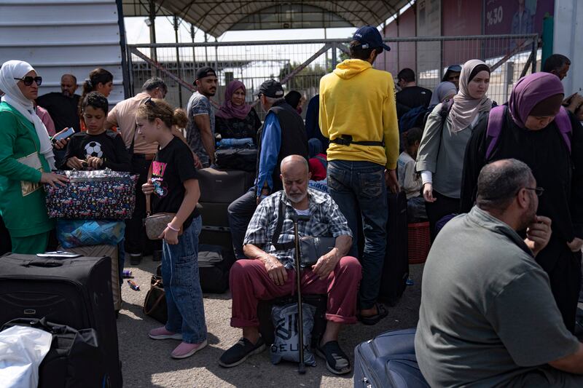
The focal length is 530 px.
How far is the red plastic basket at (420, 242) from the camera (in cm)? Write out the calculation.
Edge pixels: (418, 222), (419, 263)
Real size ~ 36.3 cm
Apparent size = sqrt((419 - 418)**2 + (263 - 222)**2) = 41 px
Distance from the camera = focal length * real size / apparent size = 530 * 36.3 / 41 = 469.2 cm
